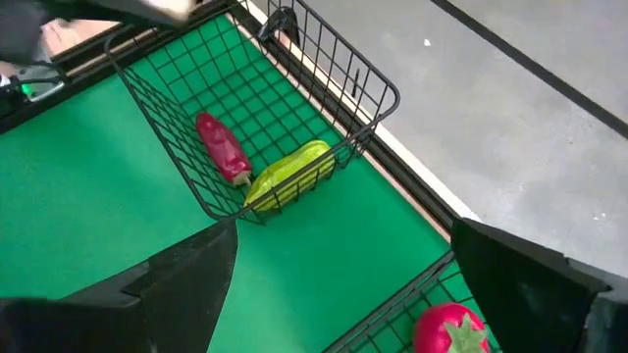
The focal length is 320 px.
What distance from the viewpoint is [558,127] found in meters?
1.372

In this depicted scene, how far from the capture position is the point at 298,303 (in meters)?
0.367

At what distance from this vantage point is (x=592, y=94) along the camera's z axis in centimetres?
144.2

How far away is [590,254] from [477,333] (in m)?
1.238

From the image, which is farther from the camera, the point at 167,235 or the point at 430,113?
the point at 430,113

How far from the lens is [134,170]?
445 mm

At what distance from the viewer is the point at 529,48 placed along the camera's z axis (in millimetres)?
1562

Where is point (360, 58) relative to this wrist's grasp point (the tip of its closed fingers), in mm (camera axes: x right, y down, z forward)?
(33, -146, 233)

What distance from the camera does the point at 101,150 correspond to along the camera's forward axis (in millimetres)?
459

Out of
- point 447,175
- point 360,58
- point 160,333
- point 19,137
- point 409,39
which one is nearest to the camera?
point 160,333

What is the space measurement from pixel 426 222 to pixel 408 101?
1143 millimetres

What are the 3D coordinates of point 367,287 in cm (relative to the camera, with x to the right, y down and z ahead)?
(5.6, 13.0, 37.3)

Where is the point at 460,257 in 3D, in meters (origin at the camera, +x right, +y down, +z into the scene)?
(0.045, 0.026, 0.102)

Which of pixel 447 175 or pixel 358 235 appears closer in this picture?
pixel 358 235

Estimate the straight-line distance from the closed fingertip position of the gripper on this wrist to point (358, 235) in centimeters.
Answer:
29.6

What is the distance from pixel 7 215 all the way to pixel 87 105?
0.187 m

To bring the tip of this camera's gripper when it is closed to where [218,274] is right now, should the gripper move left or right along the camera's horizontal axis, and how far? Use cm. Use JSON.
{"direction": "left", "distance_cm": 3.9}

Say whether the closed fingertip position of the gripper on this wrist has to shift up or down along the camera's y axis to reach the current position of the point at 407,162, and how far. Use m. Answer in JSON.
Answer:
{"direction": "up", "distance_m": 0.038}

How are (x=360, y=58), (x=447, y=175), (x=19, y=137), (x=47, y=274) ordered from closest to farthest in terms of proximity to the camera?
1. (x=360, y=58)
2. (x=47, y=274)
3. (x=19, y=137)
4. (x=447, y=175)

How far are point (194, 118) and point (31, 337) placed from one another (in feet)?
1.567

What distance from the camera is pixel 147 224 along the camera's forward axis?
0.411m

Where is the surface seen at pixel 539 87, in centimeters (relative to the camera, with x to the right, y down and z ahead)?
(101.6, -41.5, 146.1)

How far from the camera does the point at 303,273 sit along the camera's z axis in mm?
381

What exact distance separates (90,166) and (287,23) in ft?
1.213

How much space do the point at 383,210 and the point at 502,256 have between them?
0.331 meters

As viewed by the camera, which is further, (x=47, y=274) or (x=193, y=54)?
(x=193, y=54)

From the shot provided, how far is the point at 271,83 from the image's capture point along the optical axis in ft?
1.639
